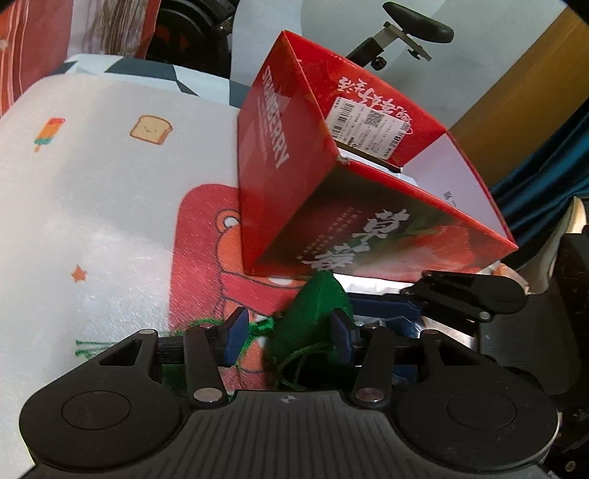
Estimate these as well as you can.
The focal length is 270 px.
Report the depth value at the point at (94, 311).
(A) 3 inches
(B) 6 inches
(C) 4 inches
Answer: B
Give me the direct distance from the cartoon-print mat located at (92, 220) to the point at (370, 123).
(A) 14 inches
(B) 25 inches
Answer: A
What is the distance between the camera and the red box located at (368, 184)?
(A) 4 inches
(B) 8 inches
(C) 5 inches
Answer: C
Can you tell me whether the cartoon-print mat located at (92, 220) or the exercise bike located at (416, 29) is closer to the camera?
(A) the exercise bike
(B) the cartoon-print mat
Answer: B
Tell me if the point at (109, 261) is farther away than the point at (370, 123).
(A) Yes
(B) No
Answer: B
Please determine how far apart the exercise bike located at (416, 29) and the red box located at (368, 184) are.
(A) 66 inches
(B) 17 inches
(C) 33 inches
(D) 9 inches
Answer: C
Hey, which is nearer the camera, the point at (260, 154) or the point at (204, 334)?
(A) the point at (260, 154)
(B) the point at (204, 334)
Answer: B
